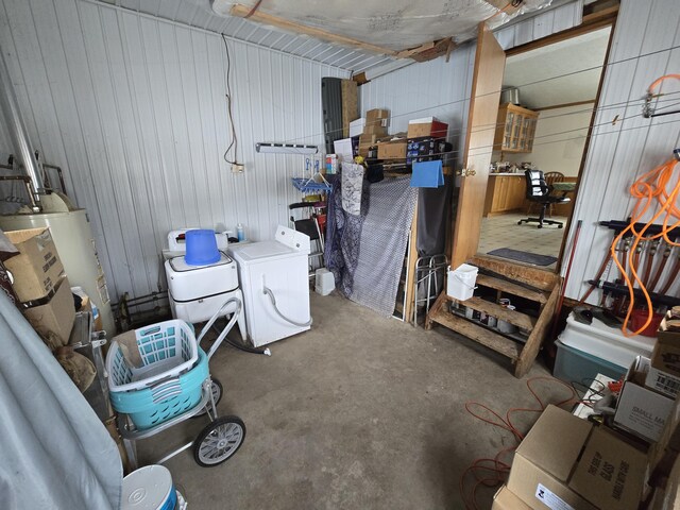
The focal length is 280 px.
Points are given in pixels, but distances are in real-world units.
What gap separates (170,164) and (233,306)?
5.40 feet

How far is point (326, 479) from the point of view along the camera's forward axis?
140 cm

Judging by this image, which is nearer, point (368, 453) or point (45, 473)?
point (45, 473)

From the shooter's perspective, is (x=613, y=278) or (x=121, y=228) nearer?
(x=613, y=278)

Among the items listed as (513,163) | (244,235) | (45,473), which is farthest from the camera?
(513,163)

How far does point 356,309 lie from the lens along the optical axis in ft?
10.3

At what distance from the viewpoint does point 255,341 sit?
238cm

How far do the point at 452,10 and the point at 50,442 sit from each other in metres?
2.74

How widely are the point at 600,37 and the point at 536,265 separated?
2777mm

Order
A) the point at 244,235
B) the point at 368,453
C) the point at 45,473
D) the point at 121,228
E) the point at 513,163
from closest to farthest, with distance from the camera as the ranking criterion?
the point at 45,473
the point at 368,453
the point at 121,228
the point at 244,235
the point at 513,163

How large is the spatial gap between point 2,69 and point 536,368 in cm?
419

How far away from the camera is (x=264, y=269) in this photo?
2.22 metres

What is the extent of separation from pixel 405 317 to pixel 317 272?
4.16 ft

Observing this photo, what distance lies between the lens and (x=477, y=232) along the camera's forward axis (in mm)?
2645

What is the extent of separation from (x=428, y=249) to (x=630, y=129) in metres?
1.57

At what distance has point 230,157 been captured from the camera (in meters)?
2.99

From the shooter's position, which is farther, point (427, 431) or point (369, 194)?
point (369, 194)

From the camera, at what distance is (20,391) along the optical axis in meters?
0.74

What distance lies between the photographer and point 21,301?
88 centimetres

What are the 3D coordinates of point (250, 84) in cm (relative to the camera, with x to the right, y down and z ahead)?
(-96, -182, 296)

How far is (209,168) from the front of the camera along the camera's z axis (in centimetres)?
288

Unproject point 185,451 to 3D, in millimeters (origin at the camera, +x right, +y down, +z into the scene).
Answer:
(-859, 1090, 1543)

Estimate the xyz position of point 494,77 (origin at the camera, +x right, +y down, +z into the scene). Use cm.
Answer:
(124, -143, 223)
